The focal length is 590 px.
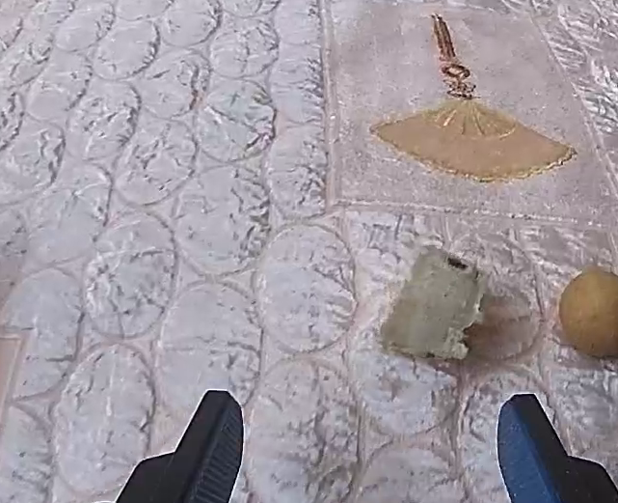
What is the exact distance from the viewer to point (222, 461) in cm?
10.5

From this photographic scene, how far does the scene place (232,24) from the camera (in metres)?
0.26

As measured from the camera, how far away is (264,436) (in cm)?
14.8

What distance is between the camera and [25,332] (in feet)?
0.55

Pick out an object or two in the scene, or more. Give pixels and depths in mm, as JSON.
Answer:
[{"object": "quilted bed", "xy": [220, 98], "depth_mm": 225}]

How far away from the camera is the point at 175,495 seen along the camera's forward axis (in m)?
0.09

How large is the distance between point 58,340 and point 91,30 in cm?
16.5

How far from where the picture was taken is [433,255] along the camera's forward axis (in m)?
0.15

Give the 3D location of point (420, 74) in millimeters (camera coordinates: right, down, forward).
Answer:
(45, -73, 233)

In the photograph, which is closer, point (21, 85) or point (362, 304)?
point (362, 304)

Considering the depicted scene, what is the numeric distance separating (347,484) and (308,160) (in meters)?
0.11

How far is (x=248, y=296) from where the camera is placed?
6.83 inches

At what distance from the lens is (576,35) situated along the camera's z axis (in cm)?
25.5

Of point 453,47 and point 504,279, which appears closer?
point 504,279

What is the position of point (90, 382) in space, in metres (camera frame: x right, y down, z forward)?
(-0.063, 0.037, 0.158)

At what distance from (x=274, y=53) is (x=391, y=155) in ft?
0.25

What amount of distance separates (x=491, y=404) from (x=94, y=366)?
0.366 feet

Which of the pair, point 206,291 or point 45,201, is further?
point 45,201
